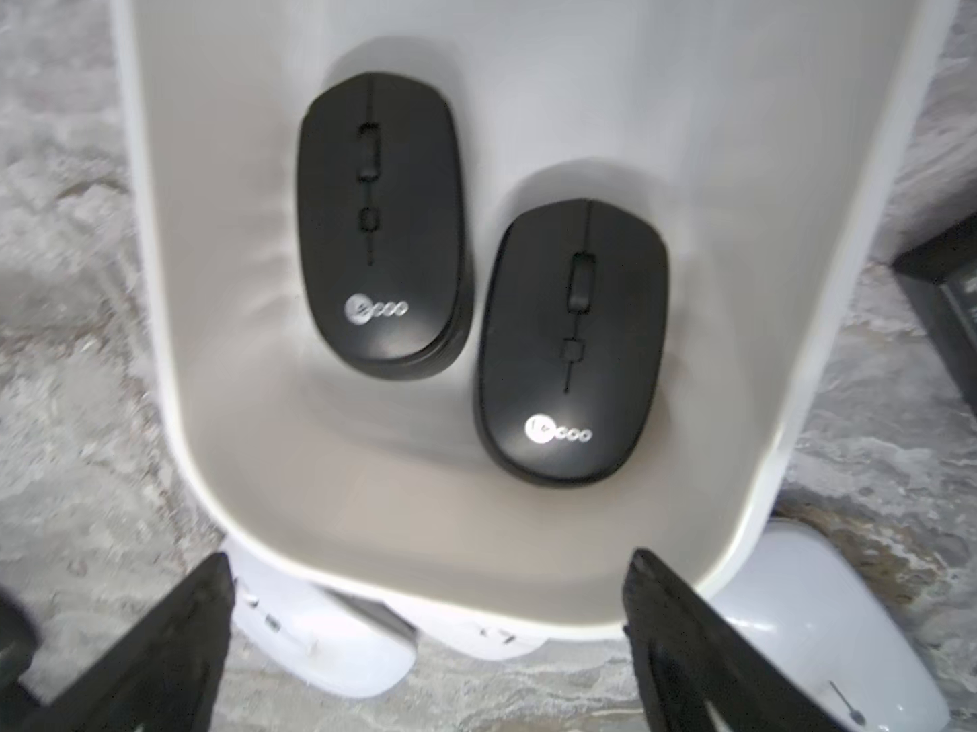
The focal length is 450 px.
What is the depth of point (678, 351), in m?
0.17
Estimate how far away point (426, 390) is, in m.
0.19
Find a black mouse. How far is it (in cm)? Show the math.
Location: (576, 306)
Opposite edges: (551, 484), (593, 200)
Apparent span = √((593 - 551)² + (484 - 200)²) = 287 px
True span ≈ 8.9 cm
Distance from the camera = focal length · true span / apparent span = 450 · 8.9 / 287 = 14.0 cm
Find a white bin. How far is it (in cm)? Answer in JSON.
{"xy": [688, 74], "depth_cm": 14.3}
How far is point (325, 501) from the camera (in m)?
0.17
